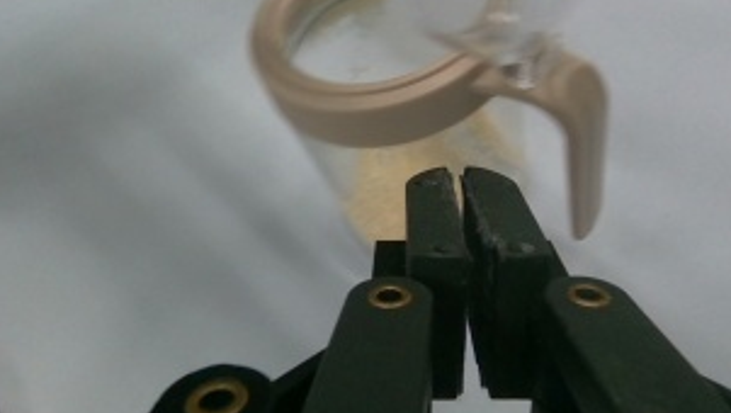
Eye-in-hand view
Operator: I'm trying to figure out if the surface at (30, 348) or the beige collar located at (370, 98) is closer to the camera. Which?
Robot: The beige collar located at (370, 98).
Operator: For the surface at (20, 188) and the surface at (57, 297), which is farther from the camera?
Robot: The surface at (20, 188).
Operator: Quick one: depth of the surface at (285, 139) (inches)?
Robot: 10.4 inches.
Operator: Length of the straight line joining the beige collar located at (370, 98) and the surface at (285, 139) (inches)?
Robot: 5.5 inches.
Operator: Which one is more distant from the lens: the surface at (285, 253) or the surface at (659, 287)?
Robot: The surface at (285, 253).
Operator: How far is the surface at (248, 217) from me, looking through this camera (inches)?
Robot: 9.7 inches.
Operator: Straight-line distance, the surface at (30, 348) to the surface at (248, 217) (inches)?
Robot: 4.3 inches.
